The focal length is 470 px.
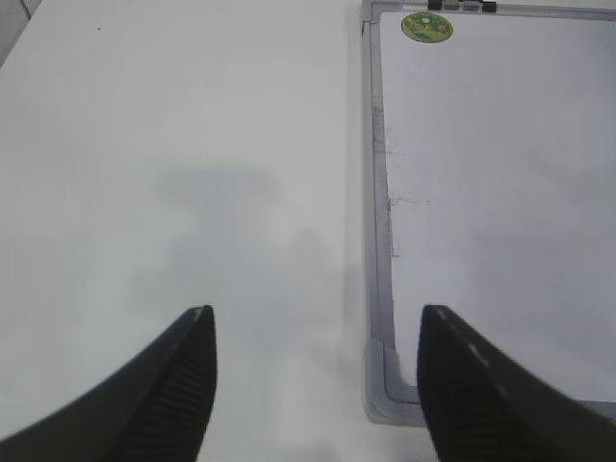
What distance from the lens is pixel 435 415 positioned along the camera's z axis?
106mm

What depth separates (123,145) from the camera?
380 mm

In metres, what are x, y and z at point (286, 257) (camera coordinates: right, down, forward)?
(-0.015, 0.029, 0.324)

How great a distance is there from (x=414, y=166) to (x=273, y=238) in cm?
12.5

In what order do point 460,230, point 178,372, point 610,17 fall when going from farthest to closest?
point 610,17, point 460,230, point 178,372

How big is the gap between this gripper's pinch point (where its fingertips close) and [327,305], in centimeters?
18.5

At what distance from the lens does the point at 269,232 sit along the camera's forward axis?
1.100ft

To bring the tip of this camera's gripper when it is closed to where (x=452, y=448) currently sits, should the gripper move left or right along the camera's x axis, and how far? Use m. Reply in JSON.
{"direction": "right", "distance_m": 0.027}

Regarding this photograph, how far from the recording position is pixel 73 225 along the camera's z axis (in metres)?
0.336

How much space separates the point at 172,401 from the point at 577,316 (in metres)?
0.288

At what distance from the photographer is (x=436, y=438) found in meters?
0.106

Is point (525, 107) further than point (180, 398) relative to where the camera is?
Yes

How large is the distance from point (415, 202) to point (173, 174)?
184mm

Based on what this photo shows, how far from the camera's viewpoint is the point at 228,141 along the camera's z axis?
385 mm

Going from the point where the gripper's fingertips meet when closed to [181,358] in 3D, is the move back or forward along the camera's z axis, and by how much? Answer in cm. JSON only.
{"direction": "back", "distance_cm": 2.8}

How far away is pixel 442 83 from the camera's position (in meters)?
0.424

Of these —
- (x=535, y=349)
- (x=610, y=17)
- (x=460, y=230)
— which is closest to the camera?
(x=535, y=349)

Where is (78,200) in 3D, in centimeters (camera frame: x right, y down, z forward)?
(-16.8, -1.0, 34.8)

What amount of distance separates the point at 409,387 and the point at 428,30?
0.349 m

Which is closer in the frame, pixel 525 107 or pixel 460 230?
pixel 460 230

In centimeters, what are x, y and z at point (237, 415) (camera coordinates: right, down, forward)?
(-3.9, 11.1, 26.3)

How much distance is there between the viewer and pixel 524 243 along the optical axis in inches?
13.01

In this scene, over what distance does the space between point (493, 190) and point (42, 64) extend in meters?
0.404

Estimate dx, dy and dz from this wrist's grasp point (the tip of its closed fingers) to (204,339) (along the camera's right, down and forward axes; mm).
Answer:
(-26, -4, -14)

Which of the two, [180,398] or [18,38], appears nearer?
[180,398]

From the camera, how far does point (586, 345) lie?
0.288 metres

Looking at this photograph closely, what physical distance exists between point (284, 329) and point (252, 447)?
0.067 metres
